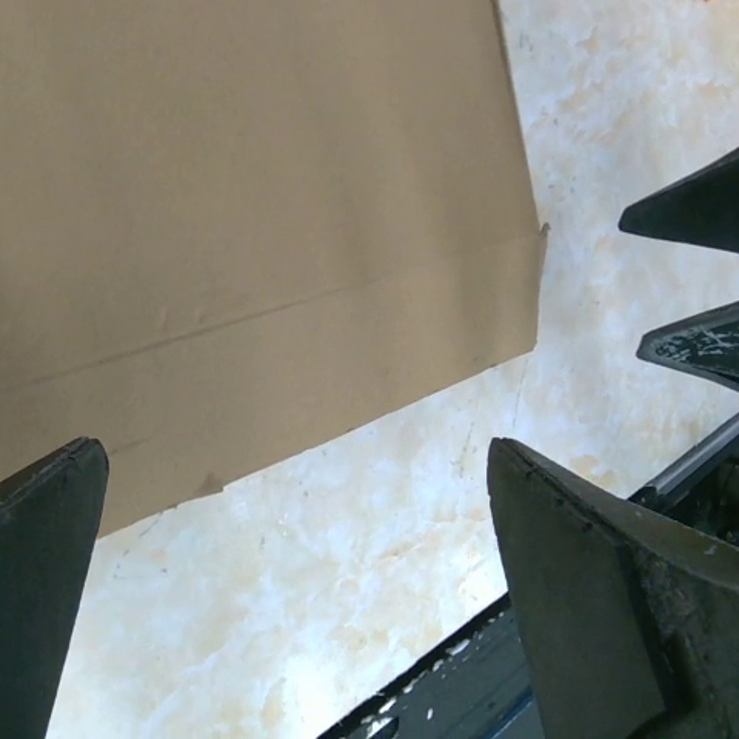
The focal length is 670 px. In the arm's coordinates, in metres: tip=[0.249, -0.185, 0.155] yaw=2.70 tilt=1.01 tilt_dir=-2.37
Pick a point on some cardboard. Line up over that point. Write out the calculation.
Cardboard: at (199, 191)
Spot straight below the gripper: (167, 436)
Offset right in the picture ≈ 0.005 m
Offset up in the picture ≈ 0.081 m
Picture right, in the arm's axes = (cos(yaw), sin(yaw)) = (cos(2.70), sin(2.70)) = (-0.904, 0.427)
Picture up, in the arm's axes = (-sin(yaw), cos(yaw)) = (-0.427, -0.904)
Move = offset right · picture right + offset up · picture up = 0.005 · (-0.904, 0.427) + 0.081 · (-0.427, -0.904) = (-0.039, -0.071) m
Target = tip + move = (0.249, -0.185) + (-0.039, -0.071) = (0.210, -0.256) m
Length of the move = √((-0.039)² + (-0.071)²) = 0.081 m
Already lined up (within 0.02 m)? 0.081 ≥ 0.02, so no
